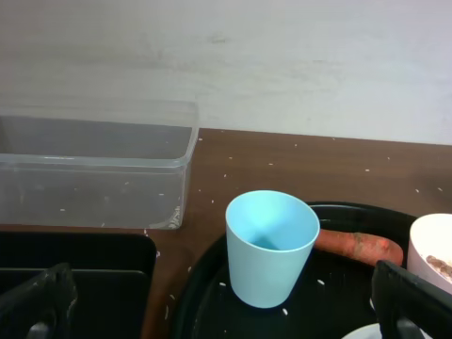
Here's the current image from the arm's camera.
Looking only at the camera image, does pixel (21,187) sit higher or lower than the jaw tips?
Pixel (21,187) is higher in the camera image.
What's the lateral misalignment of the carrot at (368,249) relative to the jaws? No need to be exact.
About 15 centimetres to the right, I think.
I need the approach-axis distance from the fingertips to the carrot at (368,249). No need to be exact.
Something like 17 centimetres.
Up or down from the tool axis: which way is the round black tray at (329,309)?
For pointing at the round black tray at (329,309), the required vertical shift in the gripper's own frame is down.
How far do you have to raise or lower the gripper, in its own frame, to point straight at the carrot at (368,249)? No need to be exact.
The up/down move of the end effector in its own frame that lines it up with the carrot at (368,249) is 14 centimetres down.
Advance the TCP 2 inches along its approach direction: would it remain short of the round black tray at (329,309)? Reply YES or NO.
YES
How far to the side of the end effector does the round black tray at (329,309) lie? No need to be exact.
For the round black tray at (329,309): 9 centimetres to the right.
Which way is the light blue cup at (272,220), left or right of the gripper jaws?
Right, I think.
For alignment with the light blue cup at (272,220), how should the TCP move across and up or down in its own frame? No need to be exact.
The alignment correction needed for the light blue cup at (272,220) in the tool frame is 4 centimetres to the right and 10 centimetres down.
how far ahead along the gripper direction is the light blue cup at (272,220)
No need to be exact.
Something like 17 centimetres.
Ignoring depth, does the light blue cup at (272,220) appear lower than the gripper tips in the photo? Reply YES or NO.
NO.
